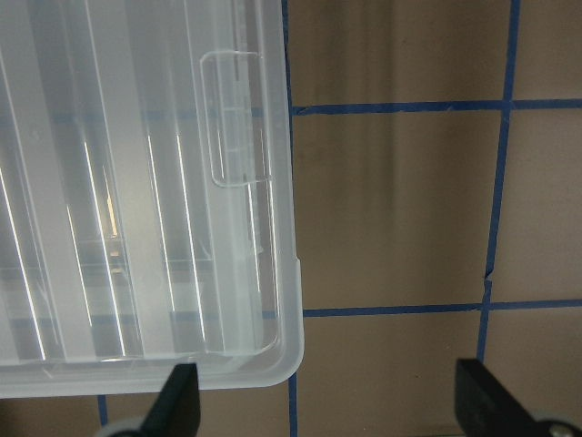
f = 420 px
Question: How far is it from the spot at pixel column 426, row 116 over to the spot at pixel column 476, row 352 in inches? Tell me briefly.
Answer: ~12.0 inches

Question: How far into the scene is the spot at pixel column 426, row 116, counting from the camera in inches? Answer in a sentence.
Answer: It's about 18.1 inches away.

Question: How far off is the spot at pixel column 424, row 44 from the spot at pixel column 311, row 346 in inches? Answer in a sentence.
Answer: The distance is about 14.6 inches.

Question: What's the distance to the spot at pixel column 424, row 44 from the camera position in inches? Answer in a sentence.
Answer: The camera is 17.3 inches from the spot at pixel column 424, row 44.

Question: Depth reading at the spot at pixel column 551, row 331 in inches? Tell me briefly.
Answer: Estimated at 21.0 inches.

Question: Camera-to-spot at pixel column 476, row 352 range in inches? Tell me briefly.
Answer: Maybe 21.2 inches.

